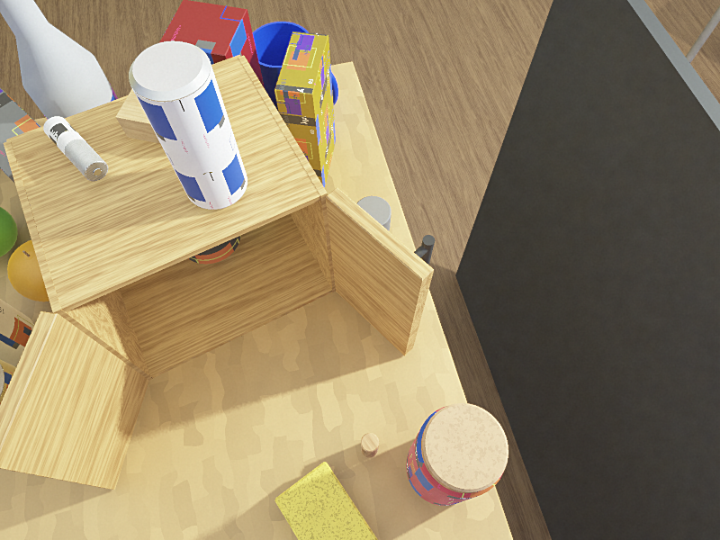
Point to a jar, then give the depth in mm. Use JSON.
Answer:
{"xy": [456, 454], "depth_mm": 418}

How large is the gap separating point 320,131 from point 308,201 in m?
0.193

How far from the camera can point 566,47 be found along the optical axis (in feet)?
2.667

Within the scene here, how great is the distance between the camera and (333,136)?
2.359ft

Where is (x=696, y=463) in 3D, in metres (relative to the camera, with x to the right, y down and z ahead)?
(0.458, 0.264, 0.729)

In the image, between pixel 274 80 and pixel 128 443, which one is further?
pixel 274 80

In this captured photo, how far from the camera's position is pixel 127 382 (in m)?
0.542

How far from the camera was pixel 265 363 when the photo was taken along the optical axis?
0.604 m

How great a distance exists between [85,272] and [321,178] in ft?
1.063

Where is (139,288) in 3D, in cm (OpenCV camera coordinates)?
(-26.4, 2.2, 63.9)

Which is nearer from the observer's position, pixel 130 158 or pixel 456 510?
pixel 130 158

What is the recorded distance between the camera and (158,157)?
0.480 m

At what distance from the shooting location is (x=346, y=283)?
0.584 m

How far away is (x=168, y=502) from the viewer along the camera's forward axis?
1.771ft

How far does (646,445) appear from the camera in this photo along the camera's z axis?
0.837 m

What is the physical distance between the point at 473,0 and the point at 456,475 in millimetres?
2298

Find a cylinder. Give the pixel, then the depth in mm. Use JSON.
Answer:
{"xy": [369, 445], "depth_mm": 521}

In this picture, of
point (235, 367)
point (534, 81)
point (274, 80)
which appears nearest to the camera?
point (235, 367)

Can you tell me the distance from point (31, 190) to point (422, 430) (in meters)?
0.395
